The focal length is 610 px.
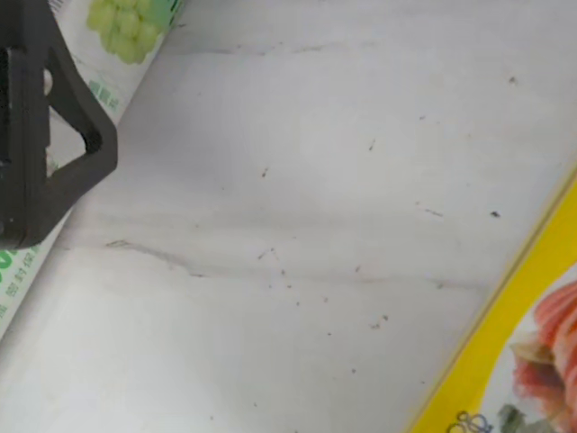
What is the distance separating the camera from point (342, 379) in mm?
224

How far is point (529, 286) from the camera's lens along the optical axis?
0.626 ft

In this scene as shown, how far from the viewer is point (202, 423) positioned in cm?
22.5

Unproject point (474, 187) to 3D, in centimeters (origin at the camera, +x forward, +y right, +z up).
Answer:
(24.5, 5.7, 0.7)

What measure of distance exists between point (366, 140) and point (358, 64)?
0.03 meters

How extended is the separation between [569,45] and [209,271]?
13.7 cm

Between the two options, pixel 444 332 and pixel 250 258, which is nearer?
pixel 444 332

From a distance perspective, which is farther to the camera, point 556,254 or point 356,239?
point 356,239

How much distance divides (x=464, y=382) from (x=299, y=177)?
10.4 centimetres

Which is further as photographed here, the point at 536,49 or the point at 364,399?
the point at 536,49

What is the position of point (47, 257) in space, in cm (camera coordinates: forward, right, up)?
(27.5, -11.2, -1.6)

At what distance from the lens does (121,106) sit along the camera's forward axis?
11.12 inches

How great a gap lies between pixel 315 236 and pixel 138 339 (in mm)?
78

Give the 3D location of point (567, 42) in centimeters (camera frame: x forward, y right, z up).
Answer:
(26.0, 8.5, 5.1)

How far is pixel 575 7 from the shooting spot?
0.27 m

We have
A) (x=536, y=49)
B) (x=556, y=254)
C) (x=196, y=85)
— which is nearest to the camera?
(x=556, y=254)

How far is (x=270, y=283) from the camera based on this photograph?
9.62 inches

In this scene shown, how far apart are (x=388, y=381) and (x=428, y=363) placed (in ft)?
0.04

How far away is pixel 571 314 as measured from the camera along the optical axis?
0.18 m

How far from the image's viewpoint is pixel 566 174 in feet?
0.79

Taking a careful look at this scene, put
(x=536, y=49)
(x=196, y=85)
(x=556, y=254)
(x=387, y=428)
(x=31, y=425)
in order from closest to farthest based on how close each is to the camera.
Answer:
(x=556, y=254), (x=387, y=428), (x=31, y=425), (x=536, y=49), (x=196, y=85)

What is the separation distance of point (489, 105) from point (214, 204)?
0.324ft

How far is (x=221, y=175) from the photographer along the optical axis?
0.887 ft
